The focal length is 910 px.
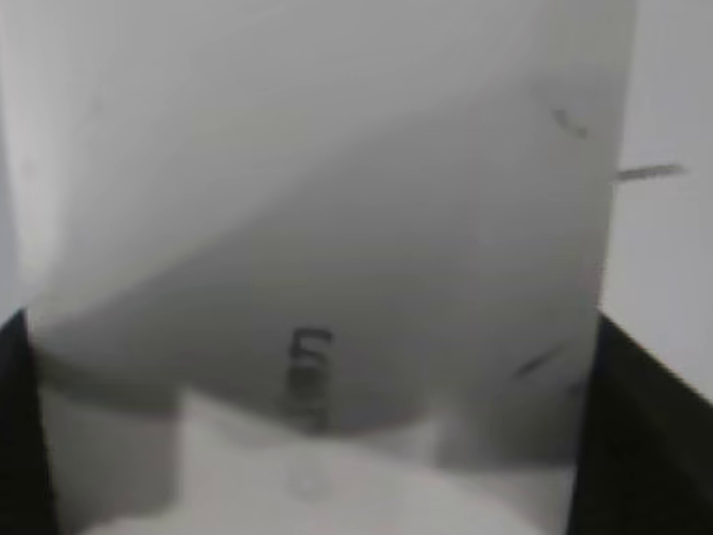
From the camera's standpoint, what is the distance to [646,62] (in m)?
0.24

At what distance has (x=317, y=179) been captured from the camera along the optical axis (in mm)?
93

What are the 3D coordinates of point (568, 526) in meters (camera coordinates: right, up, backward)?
(0.024, -0.029, -0.111)

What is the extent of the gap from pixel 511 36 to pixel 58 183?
48mm

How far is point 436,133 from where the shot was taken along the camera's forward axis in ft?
0.30

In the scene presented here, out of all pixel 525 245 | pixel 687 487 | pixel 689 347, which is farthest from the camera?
pixel 689 347

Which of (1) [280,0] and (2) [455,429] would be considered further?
(2) [455,429]

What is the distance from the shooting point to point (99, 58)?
8.7 centimetres

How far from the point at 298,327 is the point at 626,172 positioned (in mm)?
176

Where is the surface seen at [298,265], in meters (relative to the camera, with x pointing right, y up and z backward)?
(-0.006, 0.000, -0.097)

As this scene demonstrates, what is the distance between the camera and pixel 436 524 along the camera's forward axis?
11.4 centimetres

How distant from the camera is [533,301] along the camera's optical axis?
10.3cm

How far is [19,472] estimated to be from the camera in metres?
0.10

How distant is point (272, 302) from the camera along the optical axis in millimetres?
98

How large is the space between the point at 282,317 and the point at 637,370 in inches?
1.48

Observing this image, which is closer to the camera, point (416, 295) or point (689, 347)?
point (416, 295)

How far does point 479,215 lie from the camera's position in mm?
97

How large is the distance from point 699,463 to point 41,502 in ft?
0.22

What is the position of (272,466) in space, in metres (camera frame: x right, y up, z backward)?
(-0.010, -0.023, -0.109)

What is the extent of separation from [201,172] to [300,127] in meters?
0.01

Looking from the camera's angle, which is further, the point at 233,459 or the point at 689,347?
the point at 689,347

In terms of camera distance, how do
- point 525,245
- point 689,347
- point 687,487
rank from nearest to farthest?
point 687,487 < point 525,245 < point 689,347

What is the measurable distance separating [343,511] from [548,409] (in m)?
0.03
